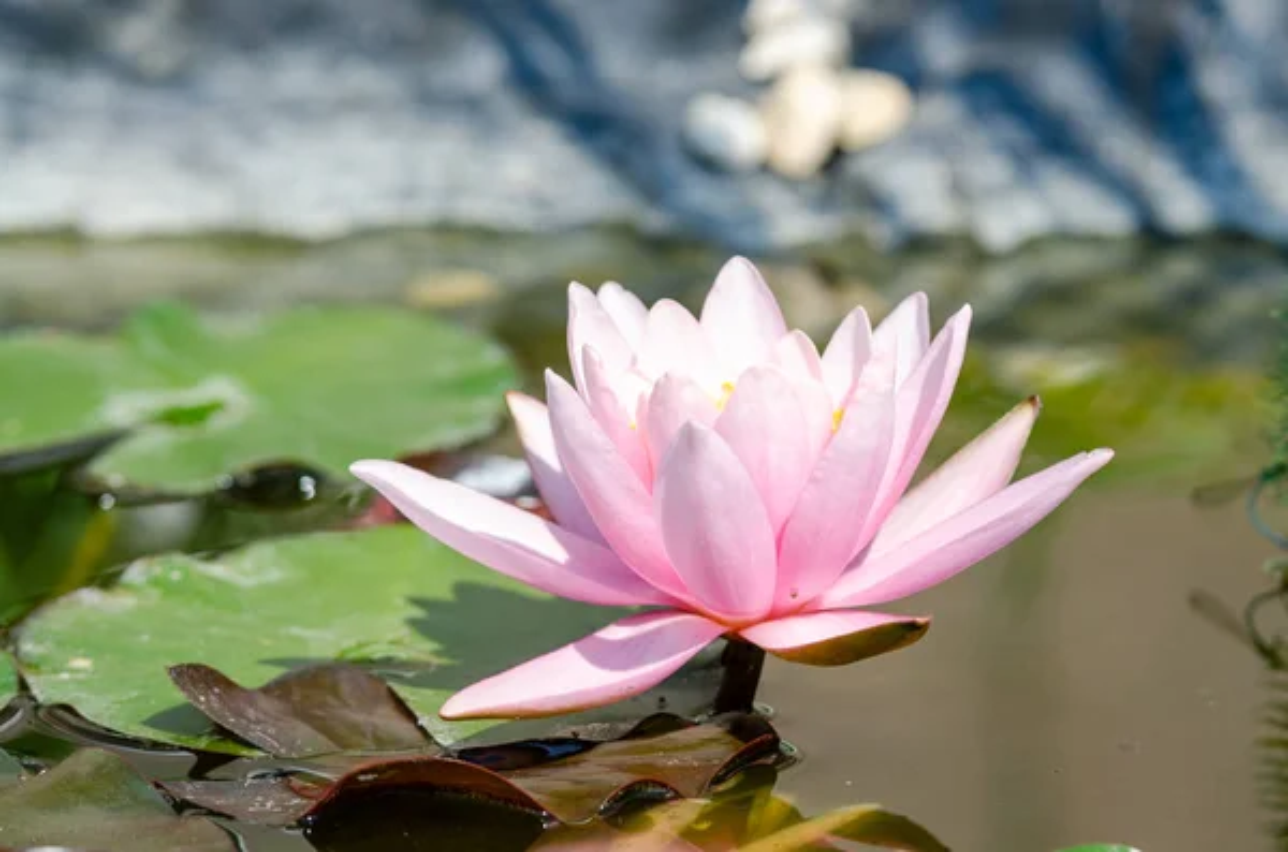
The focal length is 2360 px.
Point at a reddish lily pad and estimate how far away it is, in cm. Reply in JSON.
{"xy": [514, 773], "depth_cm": 34.7}
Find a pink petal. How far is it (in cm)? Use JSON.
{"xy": [509, 539], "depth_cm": 35.3}
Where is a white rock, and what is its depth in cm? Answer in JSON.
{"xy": [803, 121], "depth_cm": 72.7}
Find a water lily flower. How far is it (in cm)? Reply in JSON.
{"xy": [733, 490], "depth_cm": 33.7}
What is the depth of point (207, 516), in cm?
48.1
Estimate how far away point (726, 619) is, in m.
0.351
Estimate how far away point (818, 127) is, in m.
0.731
